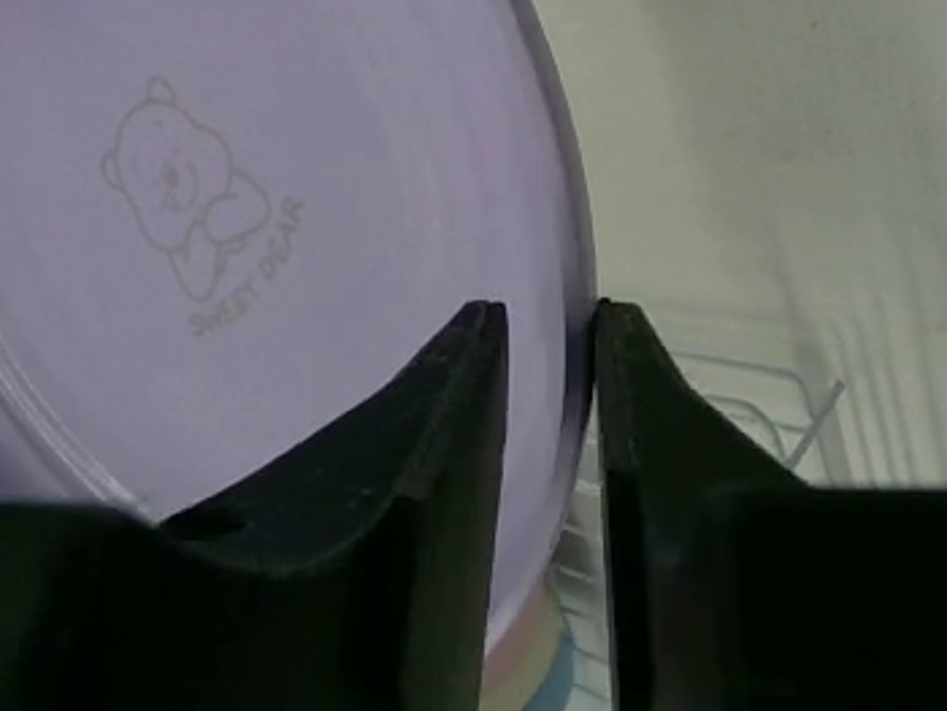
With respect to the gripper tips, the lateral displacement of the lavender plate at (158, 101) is 6.8 centimetres left.
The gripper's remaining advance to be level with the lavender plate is 4.8 centimetres.
